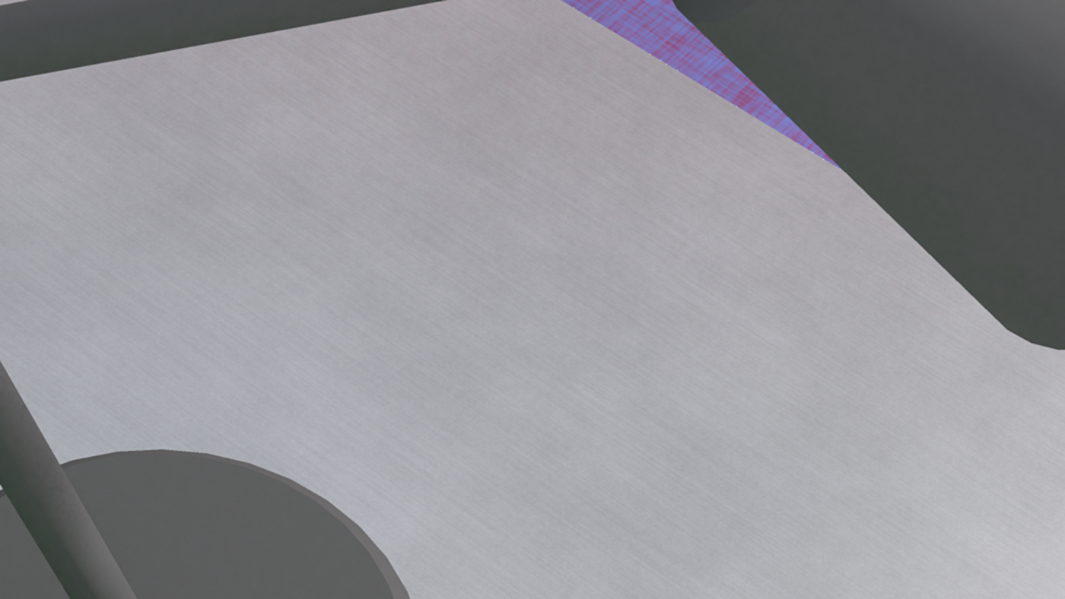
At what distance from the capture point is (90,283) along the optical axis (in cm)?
62.6

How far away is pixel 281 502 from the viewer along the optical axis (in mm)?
567

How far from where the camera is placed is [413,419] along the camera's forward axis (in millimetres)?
611

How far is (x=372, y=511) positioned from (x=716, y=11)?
0.237m

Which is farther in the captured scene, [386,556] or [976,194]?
[386,556]

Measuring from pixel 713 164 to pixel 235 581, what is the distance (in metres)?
0.201

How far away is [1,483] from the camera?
479mm

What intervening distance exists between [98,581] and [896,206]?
191 millimetres

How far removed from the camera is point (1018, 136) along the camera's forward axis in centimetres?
38.8

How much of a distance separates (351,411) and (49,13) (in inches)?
9.12

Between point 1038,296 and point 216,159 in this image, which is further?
point 216,159

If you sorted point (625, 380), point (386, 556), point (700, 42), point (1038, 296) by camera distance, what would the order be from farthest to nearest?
point (700, 42) → point (625, 380) → point (386, 556) → point (1038, 296)

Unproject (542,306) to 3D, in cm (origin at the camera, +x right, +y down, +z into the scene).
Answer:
(0.2, 0.2, 64.0)

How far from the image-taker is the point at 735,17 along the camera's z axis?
1.247 ft

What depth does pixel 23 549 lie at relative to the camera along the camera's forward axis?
0.550 meters

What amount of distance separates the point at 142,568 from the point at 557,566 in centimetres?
10.0

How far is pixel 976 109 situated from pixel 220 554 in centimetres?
23.6

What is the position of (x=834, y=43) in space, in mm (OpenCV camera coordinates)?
(46, -39, 380)

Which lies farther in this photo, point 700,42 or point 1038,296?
point 700,42

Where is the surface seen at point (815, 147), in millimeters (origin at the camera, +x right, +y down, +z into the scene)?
(213, -115, 1876)

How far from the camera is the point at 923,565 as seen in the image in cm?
60.1

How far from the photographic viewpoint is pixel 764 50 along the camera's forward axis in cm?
38.5

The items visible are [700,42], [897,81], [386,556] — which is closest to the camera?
[897,81]
